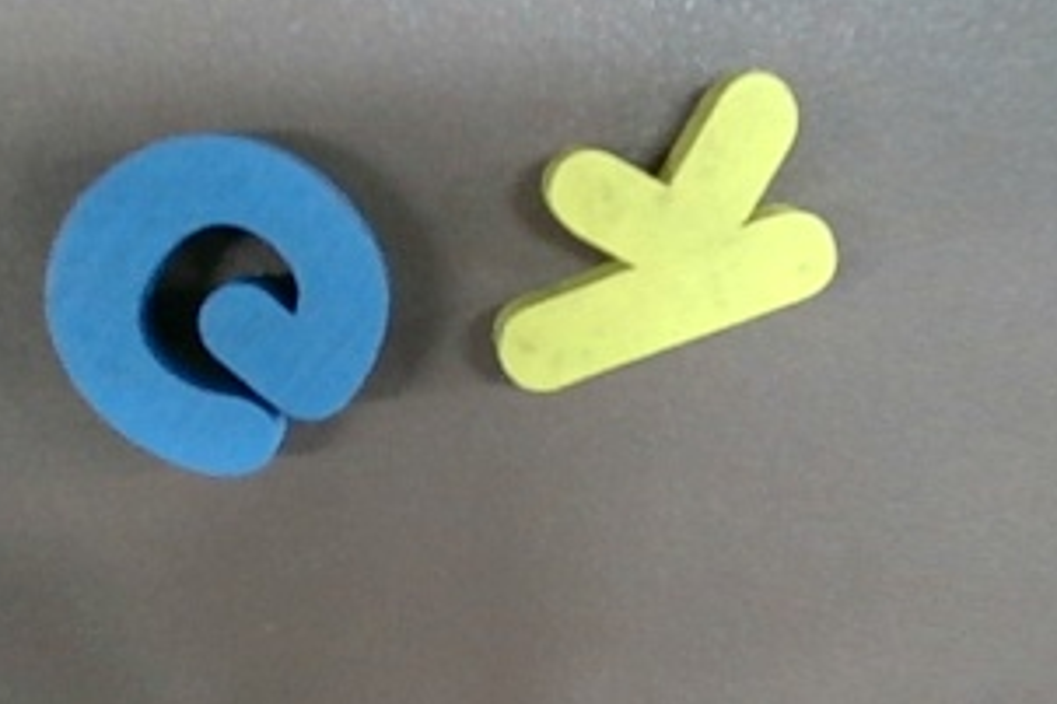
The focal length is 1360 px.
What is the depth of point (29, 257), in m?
0.133
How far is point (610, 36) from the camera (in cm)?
12.9
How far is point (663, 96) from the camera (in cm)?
13.1
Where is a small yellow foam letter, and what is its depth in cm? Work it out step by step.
Pixel: (715, 257)
Endpoints: (621, 157), (688, 342)
Span in the image = √((688 − 621)² + (342 − 157)²) = 197 px
Actual span ≈ 1.9 cm
Distance from the camera = focal length × actual span / span in the image = 1360 × 1.9 / 197 = 13.1 cm
